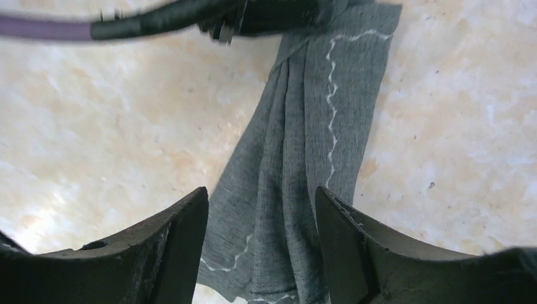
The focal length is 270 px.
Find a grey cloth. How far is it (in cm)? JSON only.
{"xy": [299, 152], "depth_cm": 20.9}
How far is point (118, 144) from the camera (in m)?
0.245
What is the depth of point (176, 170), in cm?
24.6
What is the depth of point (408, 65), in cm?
21.8
